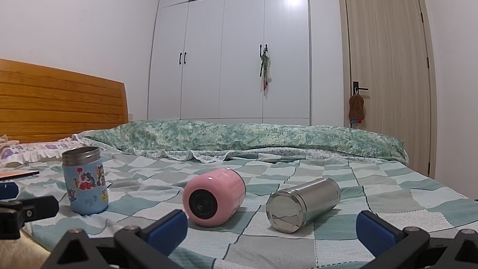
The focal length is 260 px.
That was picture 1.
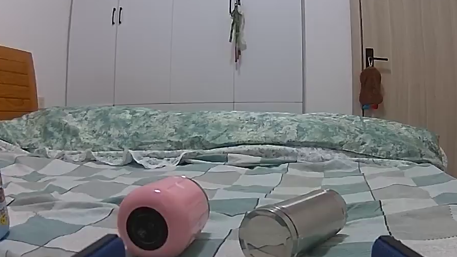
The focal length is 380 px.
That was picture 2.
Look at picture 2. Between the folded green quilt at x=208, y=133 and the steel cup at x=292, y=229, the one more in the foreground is the steel cup.
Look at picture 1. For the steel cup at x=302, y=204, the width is 2.3 in.
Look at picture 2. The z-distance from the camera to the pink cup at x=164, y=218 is 14.2 in.
